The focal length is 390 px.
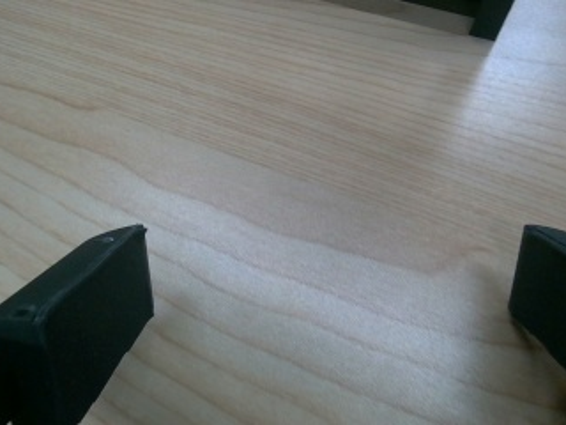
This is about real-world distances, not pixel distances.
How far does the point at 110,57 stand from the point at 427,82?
0.12 meters

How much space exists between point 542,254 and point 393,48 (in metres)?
0.10

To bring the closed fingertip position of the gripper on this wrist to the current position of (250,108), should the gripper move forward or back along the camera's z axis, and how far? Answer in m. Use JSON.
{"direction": "forward", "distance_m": 0.023}

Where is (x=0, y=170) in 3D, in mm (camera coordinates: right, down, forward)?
(-93, -14, 130)

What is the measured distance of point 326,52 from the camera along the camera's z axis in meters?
0.15

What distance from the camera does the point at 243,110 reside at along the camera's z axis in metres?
0.14

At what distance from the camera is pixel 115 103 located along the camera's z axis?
0.14 m

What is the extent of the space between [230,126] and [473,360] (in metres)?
0.10

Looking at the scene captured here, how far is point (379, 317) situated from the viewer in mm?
97

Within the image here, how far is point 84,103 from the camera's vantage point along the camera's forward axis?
0.14 m

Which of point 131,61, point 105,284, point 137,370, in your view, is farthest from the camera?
point 131,61

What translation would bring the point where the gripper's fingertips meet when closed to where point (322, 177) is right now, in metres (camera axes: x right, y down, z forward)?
(-0.001, -0.017, 0.007)

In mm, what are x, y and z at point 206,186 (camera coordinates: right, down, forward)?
(-24, -8, 120)

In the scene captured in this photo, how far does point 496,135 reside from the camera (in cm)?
12.2

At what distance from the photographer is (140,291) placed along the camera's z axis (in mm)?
81

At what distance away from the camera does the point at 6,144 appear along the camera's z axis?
0.444ft

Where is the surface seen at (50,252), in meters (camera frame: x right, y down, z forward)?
(-0.067, 0.012, 0.114)

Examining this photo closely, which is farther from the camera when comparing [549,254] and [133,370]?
[133,370]

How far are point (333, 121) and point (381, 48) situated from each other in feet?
0.13

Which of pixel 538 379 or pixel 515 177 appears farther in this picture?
pixel 515 177

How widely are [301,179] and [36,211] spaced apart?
0.08m

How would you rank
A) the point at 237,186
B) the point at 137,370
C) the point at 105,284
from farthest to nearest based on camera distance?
the point at 237,186 > the point at 137,370 > the point at 105,284

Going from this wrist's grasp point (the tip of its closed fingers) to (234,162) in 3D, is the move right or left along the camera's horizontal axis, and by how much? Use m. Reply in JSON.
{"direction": "left", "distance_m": 0.029}

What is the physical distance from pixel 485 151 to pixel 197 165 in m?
0.09

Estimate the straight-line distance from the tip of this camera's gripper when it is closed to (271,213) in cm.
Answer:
1.8

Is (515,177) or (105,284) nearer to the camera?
(105,284)

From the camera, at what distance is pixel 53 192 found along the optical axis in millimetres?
124
